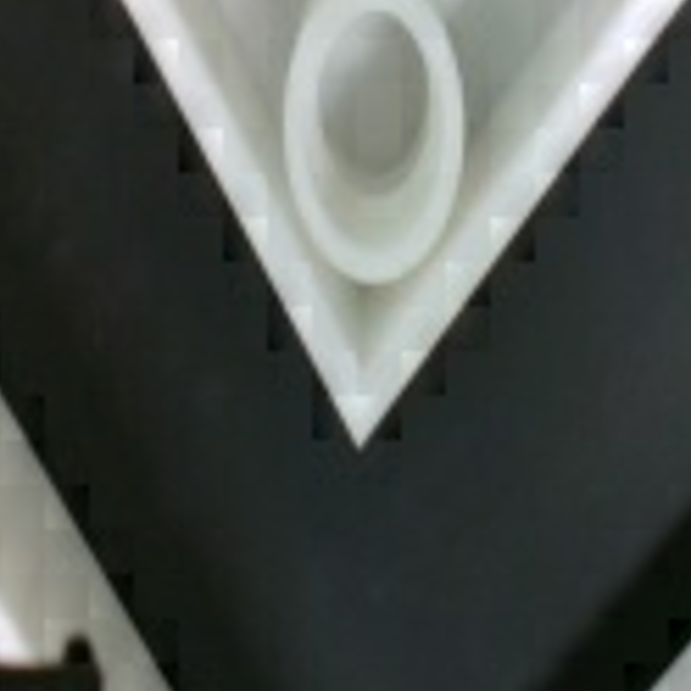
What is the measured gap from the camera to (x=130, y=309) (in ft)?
0.644

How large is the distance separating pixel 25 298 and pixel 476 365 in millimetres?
99

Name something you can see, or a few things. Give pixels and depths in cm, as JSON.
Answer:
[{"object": "round socket", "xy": [376, 103], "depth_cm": 18.5}]

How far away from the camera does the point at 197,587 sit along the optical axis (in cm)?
20.9

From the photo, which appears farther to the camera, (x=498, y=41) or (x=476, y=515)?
(x=476, y=515)

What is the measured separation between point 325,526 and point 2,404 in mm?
72

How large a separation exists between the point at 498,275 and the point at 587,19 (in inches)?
1.58

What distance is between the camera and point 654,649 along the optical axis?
20.9 cm

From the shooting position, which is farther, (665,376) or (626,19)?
(665,376)

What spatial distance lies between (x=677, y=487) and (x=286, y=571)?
0.091 meters

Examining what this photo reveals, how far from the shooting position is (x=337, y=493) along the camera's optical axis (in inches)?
8.01

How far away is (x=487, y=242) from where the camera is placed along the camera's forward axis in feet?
0.525

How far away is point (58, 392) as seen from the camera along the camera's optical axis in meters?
0.201

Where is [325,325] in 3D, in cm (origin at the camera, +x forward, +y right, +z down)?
(16.2, -0.4, -0.2)

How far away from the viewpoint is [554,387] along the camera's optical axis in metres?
0.197

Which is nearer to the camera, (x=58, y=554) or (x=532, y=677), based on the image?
(x=58, y=554)

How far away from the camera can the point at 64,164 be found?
0.190m

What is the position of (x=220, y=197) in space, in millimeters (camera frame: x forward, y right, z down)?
(191, -27, -18)
